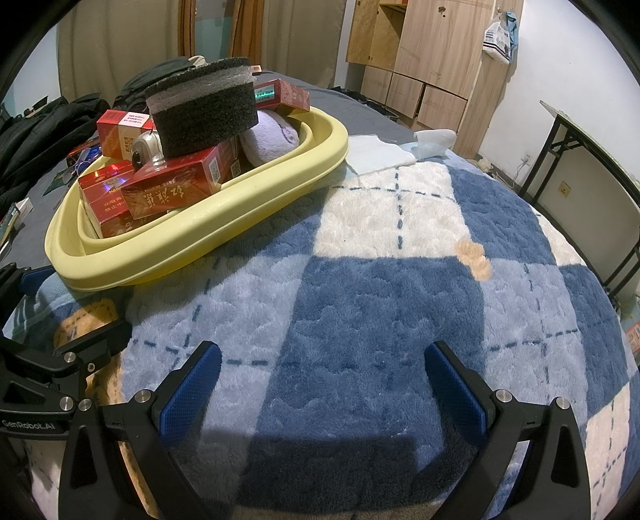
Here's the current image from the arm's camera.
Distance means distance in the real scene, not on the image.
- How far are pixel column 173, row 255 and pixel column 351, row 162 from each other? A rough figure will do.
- 17 centimetres.
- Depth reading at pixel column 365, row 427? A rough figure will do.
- 9 centimetres.
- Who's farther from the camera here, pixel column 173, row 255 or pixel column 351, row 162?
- Pixel column 351, row 162.
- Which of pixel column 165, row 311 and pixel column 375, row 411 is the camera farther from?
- Pixel column 165, row 311.
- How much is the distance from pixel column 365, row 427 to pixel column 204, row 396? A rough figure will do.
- 7 centimetres.
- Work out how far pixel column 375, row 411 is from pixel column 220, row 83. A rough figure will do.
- 19 centimetres.
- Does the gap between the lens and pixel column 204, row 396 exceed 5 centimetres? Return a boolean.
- True
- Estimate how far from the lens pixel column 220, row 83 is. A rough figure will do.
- 10 centimetres.
